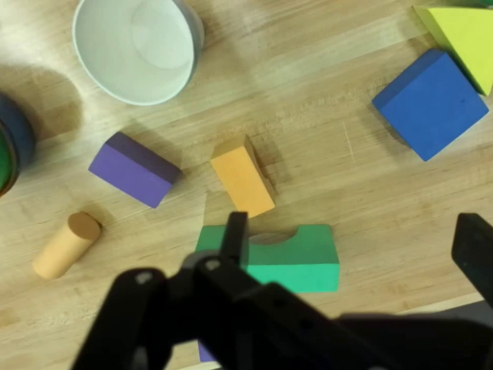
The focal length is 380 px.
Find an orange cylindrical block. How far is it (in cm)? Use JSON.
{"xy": [64, 248], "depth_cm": 40.7}
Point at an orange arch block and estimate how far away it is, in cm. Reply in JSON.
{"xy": [243, 177], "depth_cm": 37.6}
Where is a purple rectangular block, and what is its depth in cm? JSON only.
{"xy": [133, 168], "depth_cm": 37.0}
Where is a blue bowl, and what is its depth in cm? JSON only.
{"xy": [21, 128], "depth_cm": 36.4}
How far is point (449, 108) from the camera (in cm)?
35.0
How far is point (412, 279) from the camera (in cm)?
48.4
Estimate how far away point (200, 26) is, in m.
0.317
